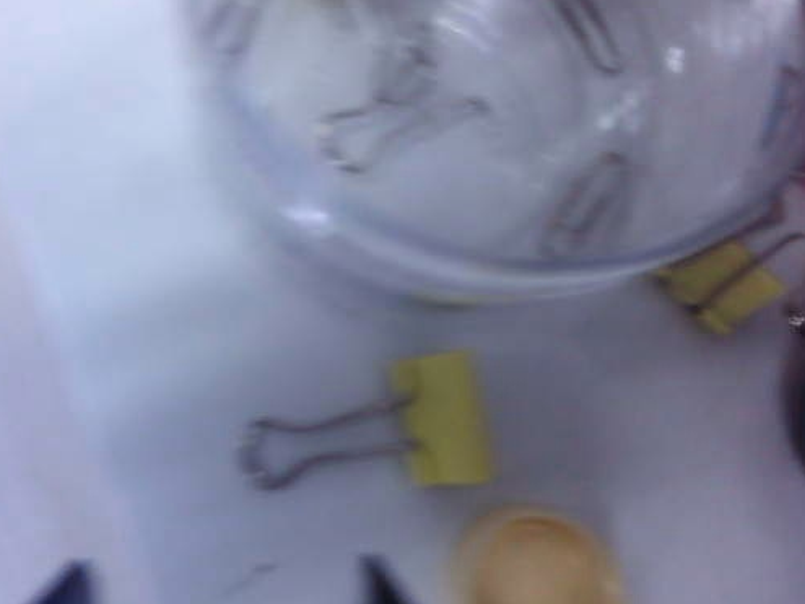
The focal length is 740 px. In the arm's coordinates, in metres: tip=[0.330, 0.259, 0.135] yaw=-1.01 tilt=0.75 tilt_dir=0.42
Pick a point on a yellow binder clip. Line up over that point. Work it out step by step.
Yellow binder clip: at (436, 399)
Going straight down, the gripper lands at: (225, 513)
Gap right in the image ~ 0.042 m
Gap up in the image ~ 0.023 m
Image right, in the arm's axes = (cos(yaw), sin(yaw)) = (cos(-1.01), sin(-1.01)) = (0.532, -0.847)
Image up, in the arm's axes = (-sin(yaw), cos(yaw)) = (0.847, 0.532)
Move = gap right * image right + gap up * image up = 0.042 * (0.532, -0.847) + 0.023 * (0.847, 0.532) = (0.042, -0.023) m
Target = tip + move = (0.330, 0.259) + (0.042, -0.023) = (0.372, 0.236) m
Distance to move = sqrt(0.042**2 + (-0.023)**2) = 0.048 m
Lined up before the move (within 0.02 m)? 0.048 >= 0.02, so no
